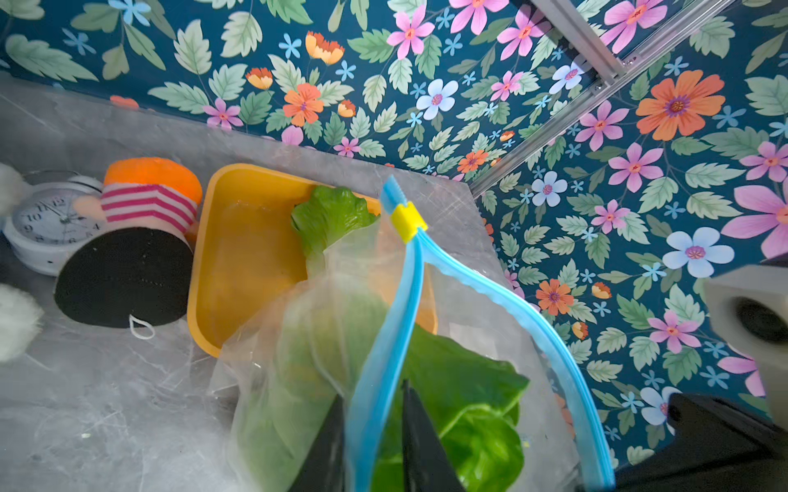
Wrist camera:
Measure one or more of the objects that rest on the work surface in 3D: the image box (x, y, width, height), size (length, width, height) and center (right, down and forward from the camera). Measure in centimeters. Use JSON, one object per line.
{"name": "plush doll", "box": [55, 158, 147, 170], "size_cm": [15.6, 9.8, 10.0], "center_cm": [-27.5, 0.6, 28.6]}

